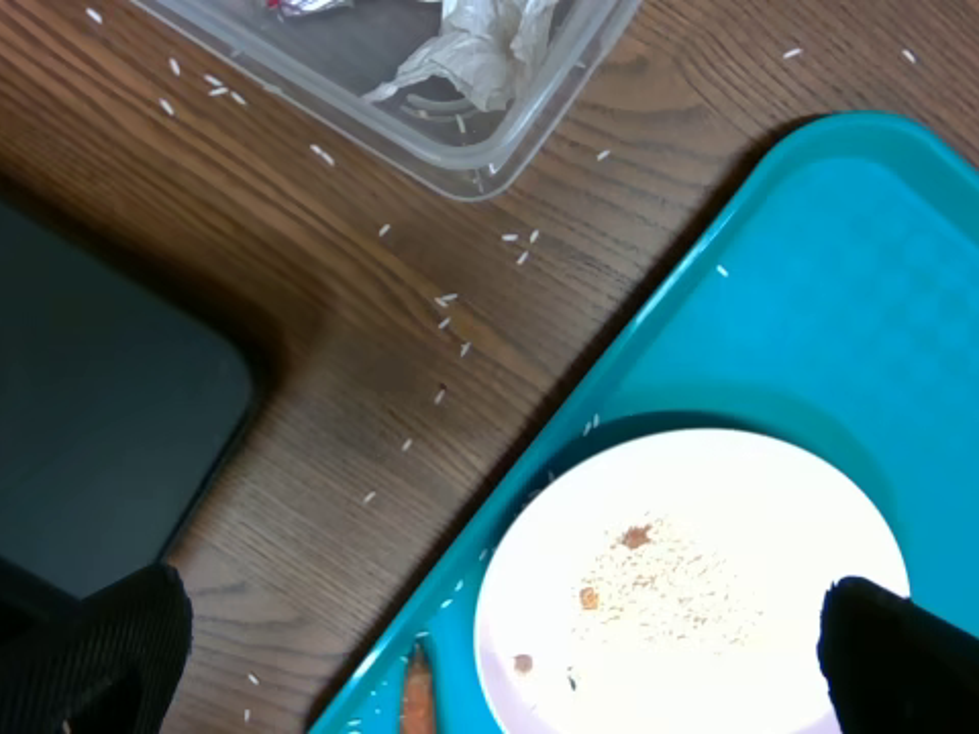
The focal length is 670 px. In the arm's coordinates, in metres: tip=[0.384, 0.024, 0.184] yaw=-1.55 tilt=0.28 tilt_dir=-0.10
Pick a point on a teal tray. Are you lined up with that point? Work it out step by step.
Teal tray: pixel (902, 329)
Spot straight below the gripper: (489, 367)
Gap right in the image ≈ 0.173 m
Gap up in the image ≈ 0.018 m
Image right, in the arm's axes = (cos(yaw), sin(yaw)) = (cos(-1.55), sin(-1.55)) = (0.021, -1.000)
Image up, in the arm's axes = (-sin(yaw), cos(yaw)) = (1.000, 0.021)
Move = gap right × image right + gap up × image up = 0.173 × (0.021, -1.000) + 0.018 × (1.000, 0.021) = (0.022, -0.173) m
Target = tip + move = (0.384, 0.024) + (0.022, -0.173) = (0.406, -0.149) m
Distance to move = √(0.022² + (-0.173)²) = 0.174 m
Lined up (within 0.02 m)? 0.174 ≥ 0.02, so no
